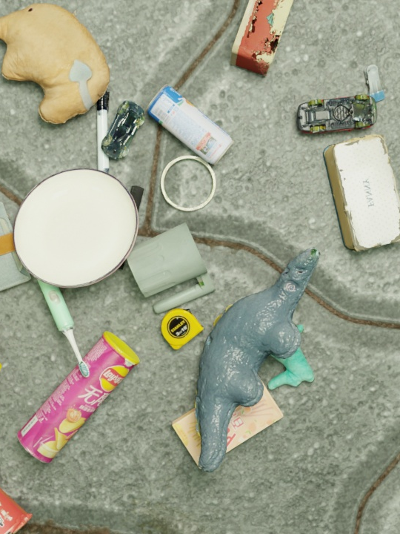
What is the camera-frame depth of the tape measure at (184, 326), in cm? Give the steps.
Edges: (164, 339), (194, 316)
Physical size across the view: about 5.9 cm
Size in the image = sqrt((194 - 164)^2 + (339 - 316)^2) = 38 px
Focal length: about 680 px
Distance from the camera = focal length * physical size / size in the image = 680 * 5.9 / 38 = 105.6 cm
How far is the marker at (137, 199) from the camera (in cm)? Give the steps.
Edges: (136, 185), (125, 265)
Physical size across the view: about 12.6 cm
Size in the image = sqrt((136 - 125)^2 + (265 - 185)^2) = 81 px
Distance from the camera = focal length * physical size / size in the image = 680 * 12.6 / 81 = 105.8 cm
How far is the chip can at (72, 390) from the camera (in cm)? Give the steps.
Edges: (125, 343), (30, 453)
Physical size across the view: about 22.4 cm
Size in the image = sqrt((125 - 30)^2 + (453 - 343)^2) = 145 px
Distance from the camera = focal length * physical size / size in the image = 680 * 22.4 / 145 = 105.0 cm
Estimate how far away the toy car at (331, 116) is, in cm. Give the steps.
Edges: (296, 117), (376, 110)
Physical size across the view: about 12.2 cm
Size in the image = sqrt((376 - 296)^2 + (117 - 110)^2) = 80 px
Distance from the camera = focal length * physical size / size in the image = 680 * 12.2 / 80 = 103.7 cm
